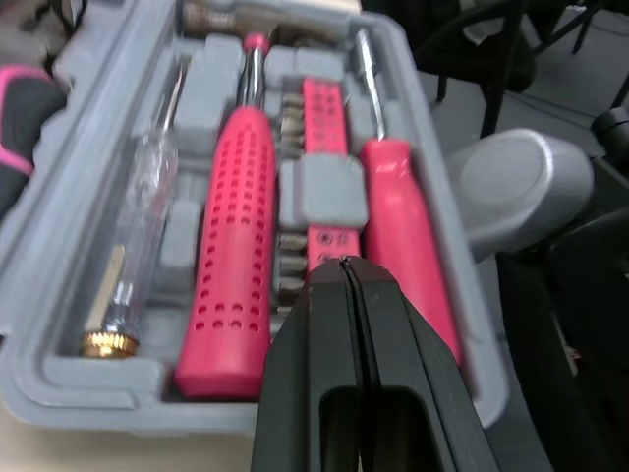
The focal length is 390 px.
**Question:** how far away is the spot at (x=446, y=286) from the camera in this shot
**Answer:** Measured from the camera, the spot at (x=446, y=286) is 0.114 m away.

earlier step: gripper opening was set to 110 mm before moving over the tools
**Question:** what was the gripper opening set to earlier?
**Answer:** 110 mm

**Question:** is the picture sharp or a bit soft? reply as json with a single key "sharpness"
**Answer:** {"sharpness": "a bit soft"}

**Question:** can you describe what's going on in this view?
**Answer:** an open grey plastic tool case holds pink-handled tools, a row of small metal bits and a clear-handled screwdriver. dark gripper fingers reach in from the bottom of the view. there's dark furniture and a grey floor in the background.

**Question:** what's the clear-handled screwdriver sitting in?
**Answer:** the grey tool case

